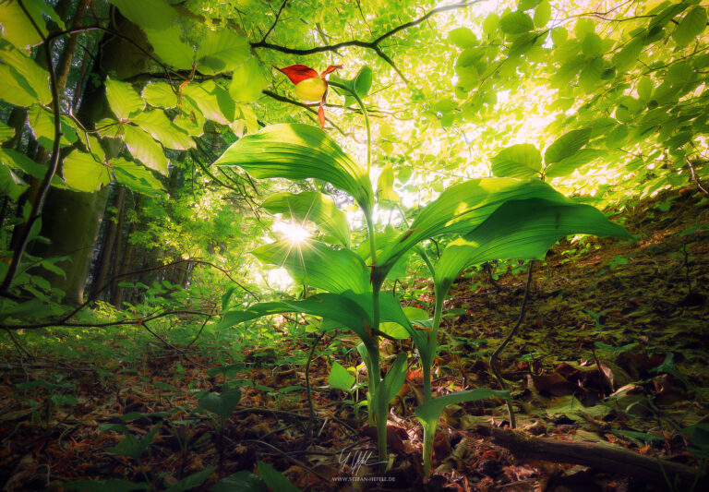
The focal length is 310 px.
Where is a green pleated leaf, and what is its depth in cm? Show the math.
Pixel: (459, 212)
Endpoints: (372, 273), (536, 179)
Span in the image = sqrt((536 - 372)^2 + (273 - 179)^2) = 189 px
Actual span: about 17.7 cm
Depth = focal length * actual span / span in the image = 310 * 17.7 / 189 = 29.0 cm
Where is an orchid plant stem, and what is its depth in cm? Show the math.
Pixel: (377, 311)
Endpoints: (349, 87), (382, 466)
Span in the image = sqrt((382 - 349)^2 + (466 - 87)^2) = 380 px
Actual span: about 37.0 cm
Depth = focal length * actual span / span in the image = 310 * 37.0 / 380 = 30.2 cm
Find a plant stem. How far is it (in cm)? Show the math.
Pixel: (507, 341)
Endpoints: (510, 427), (533, 259)
Span in the image = sqrt((533 - 510)^2 + (427 - 259)^2) = 170 px
Actual span: about 19.5 cm
Depth = focal length * actual span / span in the image = 310 * 19.5 / 170 = 35.6 cm
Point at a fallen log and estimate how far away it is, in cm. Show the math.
Pixel: (596, 457)
Endpoints: (474, 429), (707, 481)
Span in the image = sqrt((707 - 474)^2 + (481 - 429)^2) = 239 px
Actual span: about 19.5 cm
Depth = focal length * actual span / span in the image = 310 * 19.5 / 239 = 25.3 cm
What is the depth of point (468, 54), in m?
0.370
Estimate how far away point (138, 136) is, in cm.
32.1
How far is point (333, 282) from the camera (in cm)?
32.6
